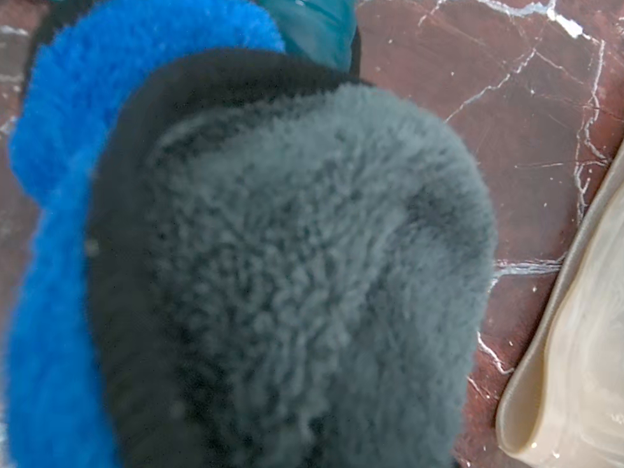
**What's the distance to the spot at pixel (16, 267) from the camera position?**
11.6 centimeters

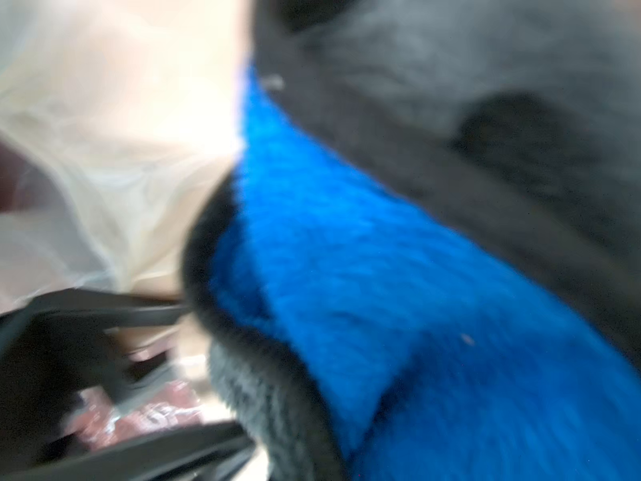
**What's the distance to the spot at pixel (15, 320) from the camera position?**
11.5 centimeters

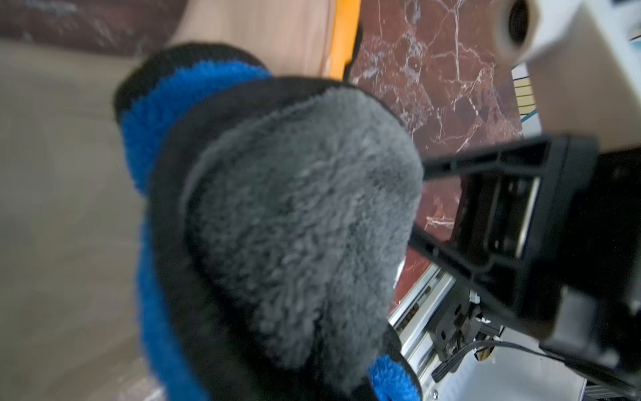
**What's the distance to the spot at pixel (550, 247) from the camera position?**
8.1 centimeters

